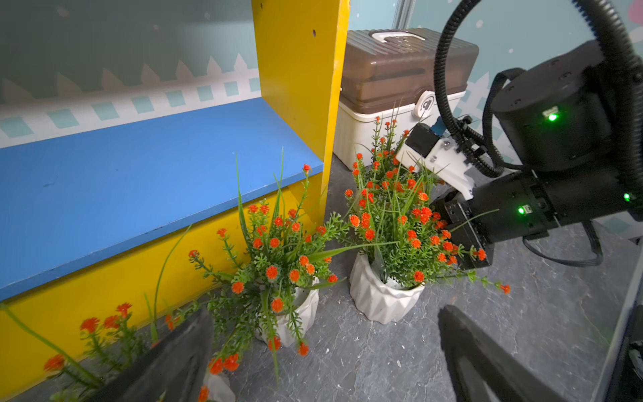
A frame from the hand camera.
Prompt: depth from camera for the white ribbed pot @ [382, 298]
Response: 271 millimetres

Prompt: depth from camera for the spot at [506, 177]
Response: 203 millimetres

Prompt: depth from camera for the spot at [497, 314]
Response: 326 millimetres

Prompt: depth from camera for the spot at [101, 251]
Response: 189 millimetres

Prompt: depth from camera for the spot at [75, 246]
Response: 188 millimetres

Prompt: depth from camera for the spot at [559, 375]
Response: 283 millimetres

